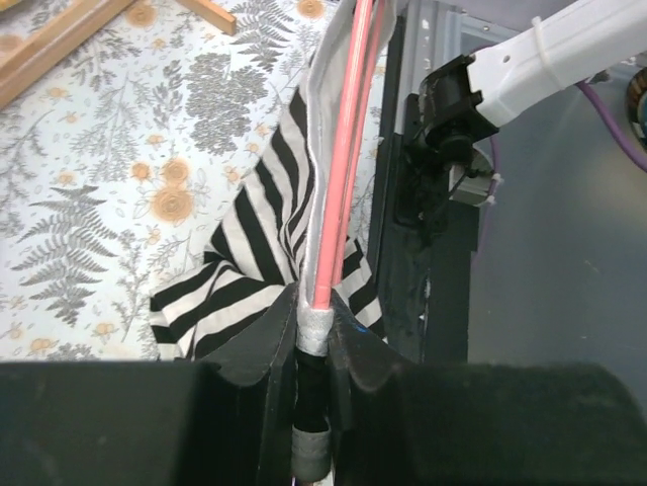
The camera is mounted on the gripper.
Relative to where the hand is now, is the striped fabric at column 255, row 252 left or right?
Left.

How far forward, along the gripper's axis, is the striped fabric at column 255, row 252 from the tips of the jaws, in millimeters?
Approx. 177 millimeters.

